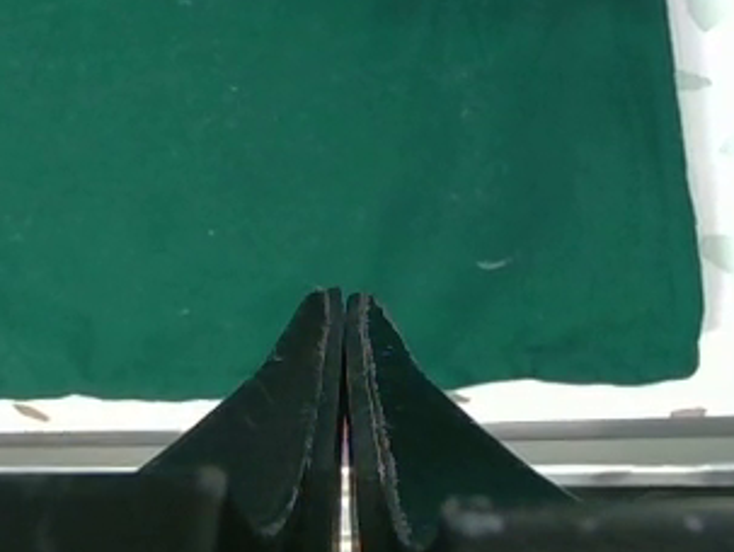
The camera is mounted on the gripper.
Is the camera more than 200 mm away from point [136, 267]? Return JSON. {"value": true}
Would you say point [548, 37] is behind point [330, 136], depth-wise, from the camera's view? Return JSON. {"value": false}
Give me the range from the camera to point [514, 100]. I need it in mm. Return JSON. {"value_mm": 191}
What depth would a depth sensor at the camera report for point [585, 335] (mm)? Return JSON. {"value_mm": 232}
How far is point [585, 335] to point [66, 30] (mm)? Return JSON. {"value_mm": 139}
